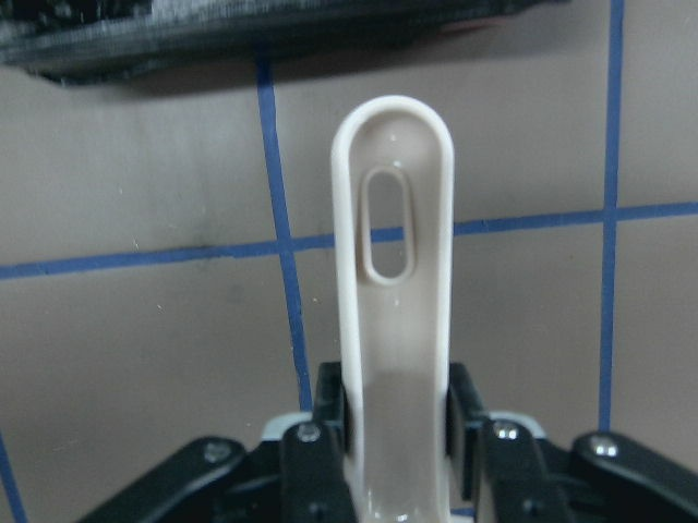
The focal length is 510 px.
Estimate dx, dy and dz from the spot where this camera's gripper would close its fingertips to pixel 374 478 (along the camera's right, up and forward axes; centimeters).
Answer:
(-0.6, -3.0, 0.1)

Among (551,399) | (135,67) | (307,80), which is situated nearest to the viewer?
(135,67)

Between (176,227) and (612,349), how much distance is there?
1.118 ft

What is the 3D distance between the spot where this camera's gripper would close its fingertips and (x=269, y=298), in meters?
0.227

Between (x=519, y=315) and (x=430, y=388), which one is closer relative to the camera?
(x=430, y=388)

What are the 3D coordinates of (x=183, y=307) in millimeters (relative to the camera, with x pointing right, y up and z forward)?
(-126, -35, 371)

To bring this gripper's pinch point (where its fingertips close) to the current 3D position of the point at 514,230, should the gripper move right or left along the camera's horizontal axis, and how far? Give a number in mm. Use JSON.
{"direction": "right", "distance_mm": 102}

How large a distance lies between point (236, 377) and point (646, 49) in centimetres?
37.3

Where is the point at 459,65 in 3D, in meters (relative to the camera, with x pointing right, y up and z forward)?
(0.069, 0.131, 0.343)

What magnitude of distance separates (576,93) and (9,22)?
338 millimetres

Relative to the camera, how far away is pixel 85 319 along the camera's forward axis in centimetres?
36.9

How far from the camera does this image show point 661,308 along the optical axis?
39.1 cm

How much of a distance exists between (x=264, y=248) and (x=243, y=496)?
0.895 feet

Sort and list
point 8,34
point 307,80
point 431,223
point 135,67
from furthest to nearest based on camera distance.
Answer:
point 307,80 > point 135,67 > point 8,34 > point 431,223

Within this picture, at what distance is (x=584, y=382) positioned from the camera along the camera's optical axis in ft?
1.319

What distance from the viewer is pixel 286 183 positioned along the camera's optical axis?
0.354 m

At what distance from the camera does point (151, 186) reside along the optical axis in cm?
34.9

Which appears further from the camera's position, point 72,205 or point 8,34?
point 72,205

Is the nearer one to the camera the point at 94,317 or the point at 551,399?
the point at 94,317

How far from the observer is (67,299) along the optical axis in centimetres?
36.4

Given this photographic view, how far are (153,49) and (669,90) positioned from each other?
33.5cm

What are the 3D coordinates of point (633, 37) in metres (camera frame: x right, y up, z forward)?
(0.187, 0.151, 0.344)

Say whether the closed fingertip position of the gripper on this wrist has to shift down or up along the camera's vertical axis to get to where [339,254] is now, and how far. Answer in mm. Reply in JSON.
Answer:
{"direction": "up", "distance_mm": 40}

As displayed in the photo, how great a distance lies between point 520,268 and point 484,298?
34mm

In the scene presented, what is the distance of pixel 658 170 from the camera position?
0.367 metres

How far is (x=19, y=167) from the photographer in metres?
0.342

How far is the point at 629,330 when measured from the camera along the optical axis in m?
0.394
